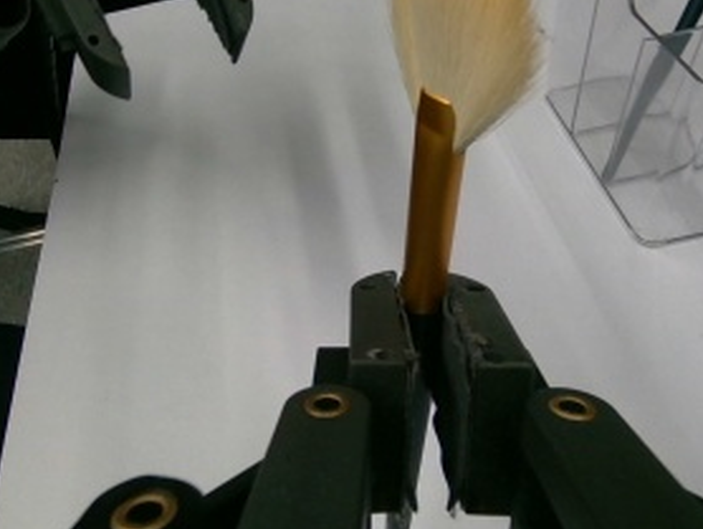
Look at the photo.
Quick one: depth of the makeup brush @ x=464, y=21 in mm? Digits only. -> 78
Report the longest visible dimension of the gold ferrule @ x=438, y=160. In mm, please. Digits only. -> 36
how far away is the gold ferrule @ x=438, y=160 from the makeup brush @ x=464, y=21
In mm, please. Digits only. -> 20
How far is the gold ferrule @ x=438, y=160 from me, looking through this camera in mm? Digits only. -> 83
